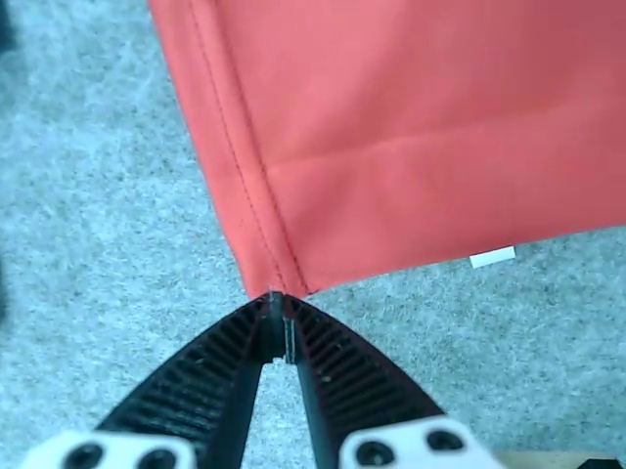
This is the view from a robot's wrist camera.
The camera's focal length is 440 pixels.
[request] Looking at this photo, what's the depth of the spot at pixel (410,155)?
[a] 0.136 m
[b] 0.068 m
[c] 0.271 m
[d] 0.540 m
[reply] [a]
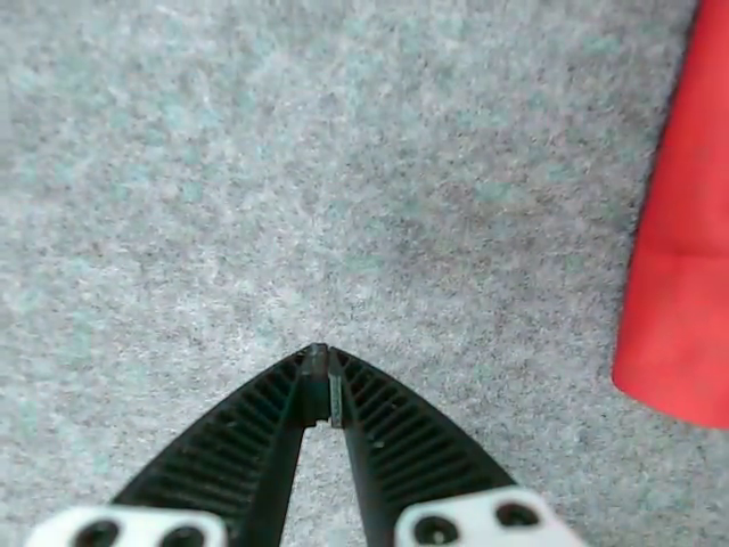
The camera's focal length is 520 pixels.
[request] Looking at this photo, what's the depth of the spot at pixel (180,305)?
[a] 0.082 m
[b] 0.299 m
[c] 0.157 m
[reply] [c]
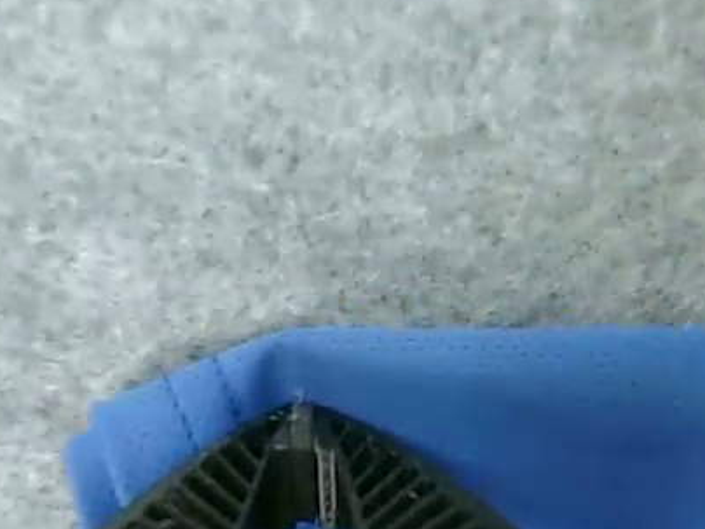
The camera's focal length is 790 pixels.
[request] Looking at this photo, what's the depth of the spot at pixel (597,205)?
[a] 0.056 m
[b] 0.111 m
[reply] [b]
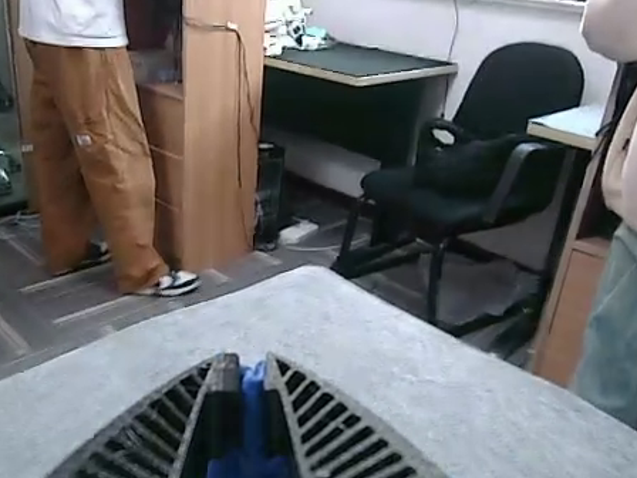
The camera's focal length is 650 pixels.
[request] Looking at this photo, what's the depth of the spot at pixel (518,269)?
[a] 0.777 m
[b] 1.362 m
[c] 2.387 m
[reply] [c]
